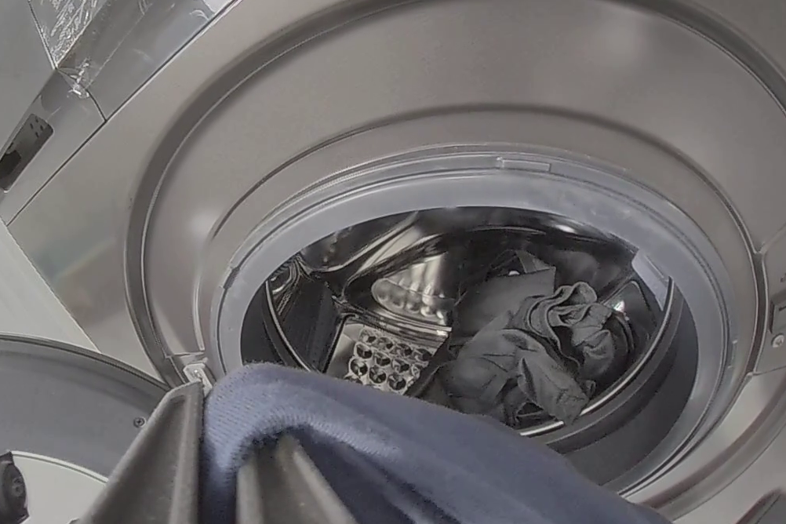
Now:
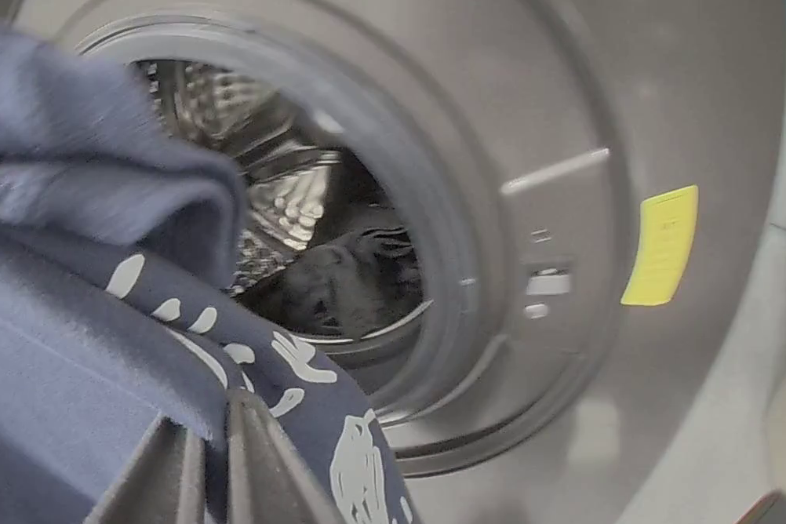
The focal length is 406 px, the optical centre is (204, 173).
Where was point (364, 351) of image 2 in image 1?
[586, 430]
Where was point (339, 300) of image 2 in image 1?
[537, 386]
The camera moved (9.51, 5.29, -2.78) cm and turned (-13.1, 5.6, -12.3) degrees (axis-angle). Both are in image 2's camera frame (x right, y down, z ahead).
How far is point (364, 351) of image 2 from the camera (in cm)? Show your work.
In image 1: (586, 430)
Lens distortion: too large to triangulate
Depth by eye ≈ 30.4 cm
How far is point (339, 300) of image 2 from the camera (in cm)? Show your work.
In image 1: (537, 386)
Lens distortion: too large to triangulate
Depth by eye ≈ 35.5 cm
